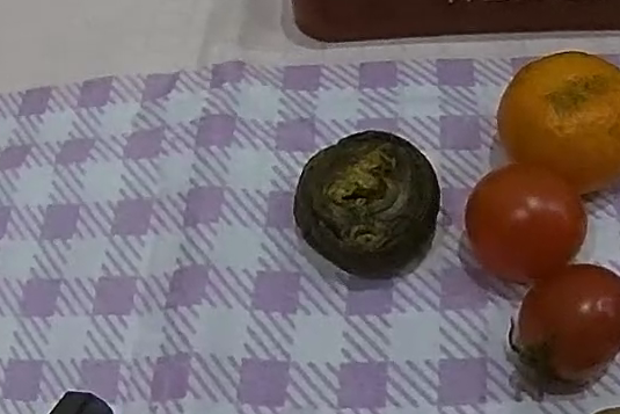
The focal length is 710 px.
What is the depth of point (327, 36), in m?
0.240
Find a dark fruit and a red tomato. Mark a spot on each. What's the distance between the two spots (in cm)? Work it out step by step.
Dark fruit: at (367, 202), depth ≈ 18.1 cm
Red tomato: at (529, 223), depth ≈ 17.2 cm
Offset across the image ≈ 4.0 cm
Depth offset = 18.1 - 17.2 = 0.9 cm
Distance = √(offset across the image² + depth offset²) = √(4.0² + 0.9²) = 4.1 cm
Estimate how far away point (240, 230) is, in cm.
20.2
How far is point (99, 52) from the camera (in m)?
0.248
